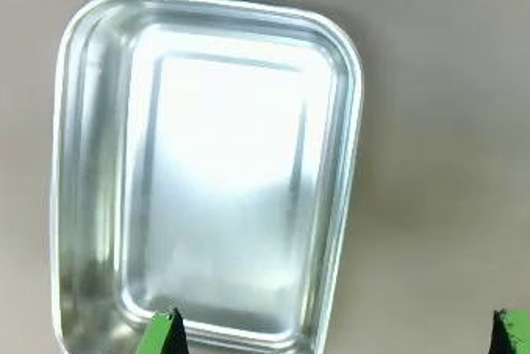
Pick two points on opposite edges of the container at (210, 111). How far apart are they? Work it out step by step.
Actual size ≈ 14.2 cm
Edge pixels: (52, 185), (345, 222)
Apparent size = √((345 − 52)² + (222 − 185)²) = 295 px
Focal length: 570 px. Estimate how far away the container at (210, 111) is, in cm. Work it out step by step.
Depth = focal length × actual size ÷ apparent size = 570 × 14.2 ÷ 295 = 27.4 cm
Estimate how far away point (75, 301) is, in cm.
28.6
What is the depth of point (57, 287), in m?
0.269
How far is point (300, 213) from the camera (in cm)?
28.4
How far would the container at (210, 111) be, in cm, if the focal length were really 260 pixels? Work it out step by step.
Depth = focal length × actual size ÷ apparent size = 260 × 14.2 ÷ 295 = 12.5 cm
